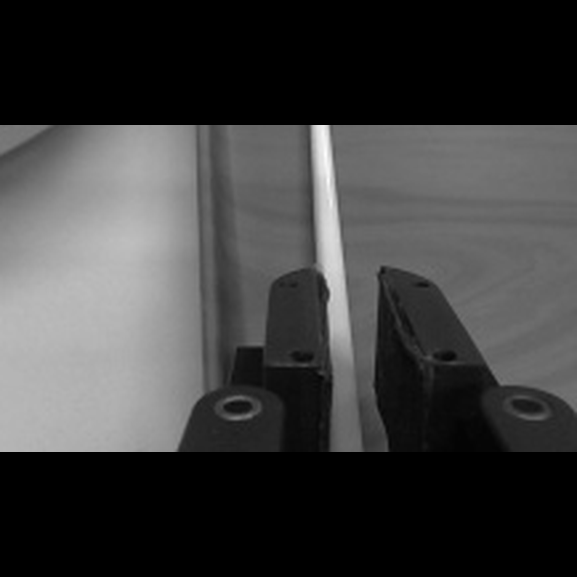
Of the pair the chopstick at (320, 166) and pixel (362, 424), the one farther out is the chopstick at (320, 166).
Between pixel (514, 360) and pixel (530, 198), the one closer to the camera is pixel (514, 360).
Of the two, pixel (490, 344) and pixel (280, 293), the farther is pixel (490, 344).
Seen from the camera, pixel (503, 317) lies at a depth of 5.2 inches.
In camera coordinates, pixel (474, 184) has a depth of 6.1 inches.
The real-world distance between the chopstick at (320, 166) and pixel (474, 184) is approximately 1.7 inches.
